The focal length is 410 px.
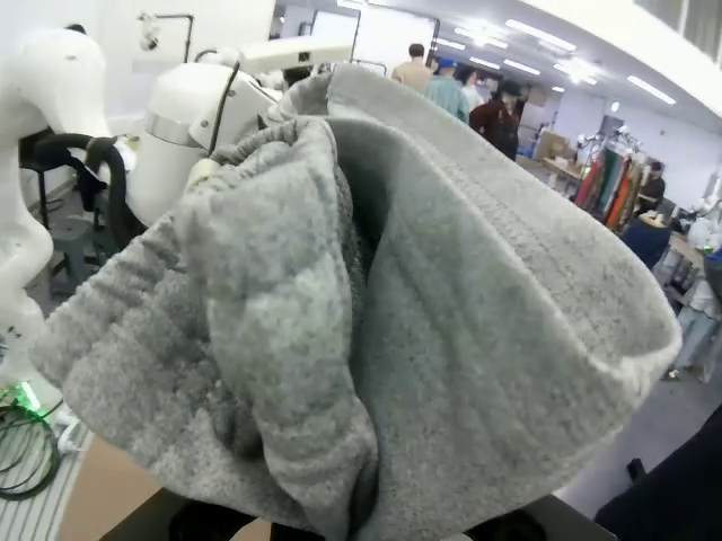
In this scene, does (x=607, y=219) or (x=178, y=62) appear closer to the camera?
(x=178, y=62)

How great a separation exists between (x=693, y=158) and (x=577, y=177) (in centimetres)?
181.1

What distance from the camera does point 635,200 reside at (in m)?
3.87

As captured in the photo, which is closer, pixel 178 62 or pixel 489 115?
pixel 178 62

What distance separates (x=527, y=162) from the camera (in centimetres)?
526.2

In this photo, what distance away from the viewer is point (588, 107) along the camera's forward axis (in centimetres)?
490.9

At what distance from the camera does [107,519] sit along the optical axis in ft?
1.46

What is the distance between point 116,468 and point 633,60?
4753mm

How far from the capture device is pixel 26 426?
63.6 cm

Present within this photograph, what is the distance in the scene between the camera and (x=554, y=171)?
5.02 m

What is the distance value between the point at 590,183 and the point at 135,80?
14.931 feet

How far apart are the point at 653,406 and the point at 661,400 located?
0.15 meters

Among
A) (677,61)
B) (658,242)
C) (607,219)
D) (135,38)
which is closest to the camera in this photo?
(135,38)

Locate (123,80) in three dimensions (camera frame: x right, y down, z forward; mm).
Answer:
(-1476, -1243, 2014)

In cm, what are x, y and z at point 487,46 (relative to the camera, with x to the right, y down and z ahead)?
(164.6, -304.9, 453.2)

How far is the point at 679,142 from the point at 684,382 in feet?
12.05

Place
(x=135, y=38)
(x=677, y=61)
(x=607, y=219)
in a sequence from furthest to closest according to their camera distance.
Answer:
(x=607, y=219), (x=677, y=61), (x=135, y=38)

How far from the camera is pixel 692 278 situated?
340.9 cm

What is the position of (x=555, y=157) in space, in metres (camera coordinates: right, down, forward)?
(2.795, -1.781, 5.240)

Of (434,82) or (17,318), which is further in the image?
(434,82)

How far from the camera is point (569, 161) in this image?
5.23m

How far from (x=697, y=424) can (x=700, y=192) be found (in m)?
3.55

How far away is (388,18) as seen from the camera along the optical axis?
3.71 meters
